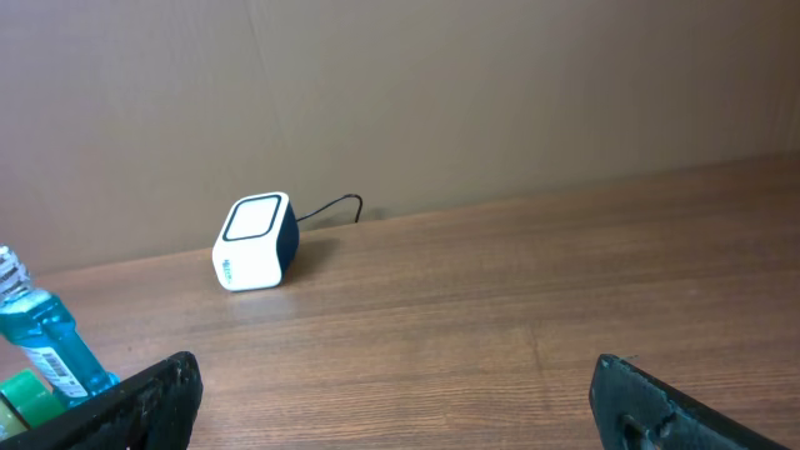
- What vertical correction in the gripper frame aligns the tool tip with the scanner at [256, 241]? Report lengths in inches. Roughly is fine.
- down 6 inches
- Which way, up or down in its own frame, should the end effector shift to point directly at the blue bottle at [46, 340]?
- down
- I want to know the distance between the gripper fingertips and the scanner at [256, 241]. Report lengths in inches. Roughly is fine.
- approx. 18 inches
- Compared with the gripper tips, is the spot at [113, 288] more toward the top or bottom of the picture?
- top
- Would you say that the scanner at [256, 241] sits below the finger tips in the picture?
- no
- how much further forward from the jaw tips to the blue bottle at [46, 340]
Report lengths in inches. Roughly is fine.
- approx. 7 inches
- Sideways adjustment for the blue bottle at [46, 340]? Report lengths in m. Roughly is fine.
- left 0.27 metres
